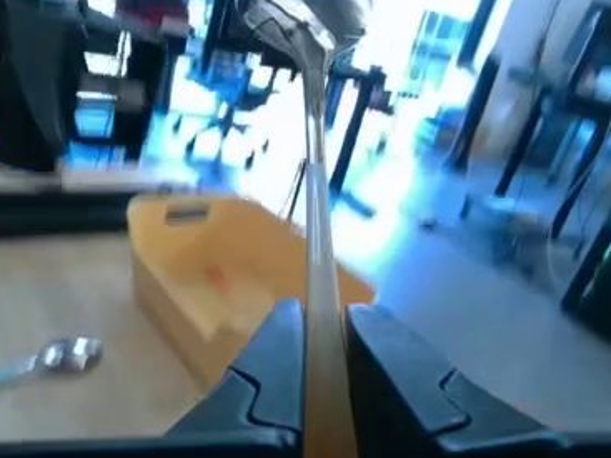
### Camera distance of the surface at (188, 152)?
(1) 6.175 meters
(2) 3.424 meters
2

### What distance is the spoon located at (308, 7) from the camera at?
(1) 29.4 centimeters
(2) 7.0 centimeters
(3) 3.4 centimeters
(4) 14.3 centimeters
4

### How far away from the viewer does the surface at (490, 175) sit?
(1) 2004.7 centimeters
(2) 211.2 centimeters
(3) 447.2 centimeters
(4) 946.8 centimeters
3

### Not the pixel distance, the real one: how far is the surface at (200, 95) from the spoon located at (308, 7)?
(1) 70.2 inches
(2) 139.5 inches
2

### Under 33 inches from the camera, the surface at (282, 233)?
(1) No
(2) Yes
2

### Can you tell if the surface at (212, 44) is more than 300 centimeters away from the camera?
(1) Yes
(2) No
2

